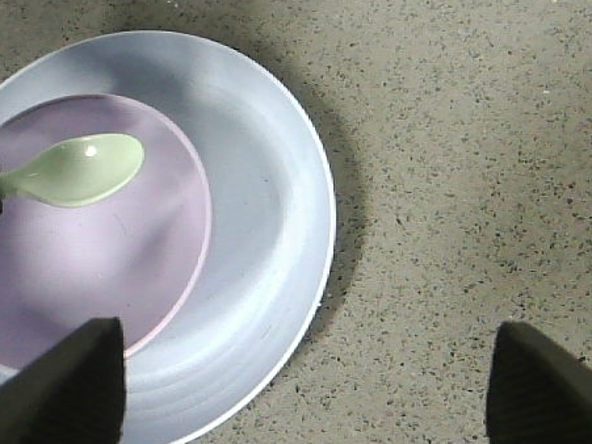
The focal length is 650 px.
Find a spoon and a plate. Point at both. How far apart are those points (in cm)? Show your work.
Spoon: at (80, 170), depth ~ 28.2 cm
Plate: at (247, 314), depth ~ 32.7 cm
Gap in the image plane ~ 9.7 cm
Depth gap = 32.7 - 28.2 = 4.5 cm
Straight-line distance = sqrt(gap in the image plane**2 + depth gap**2) = sqrt(9.7**2 + 4.5**2) = 10.7 cm
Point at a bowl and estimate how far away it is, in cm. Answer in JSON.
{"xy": [19, 281], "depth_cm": 33.1}
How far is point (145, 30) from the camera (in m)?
0.365
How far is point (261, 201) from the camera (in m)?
0.347
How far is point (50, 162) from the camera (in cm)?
27.9
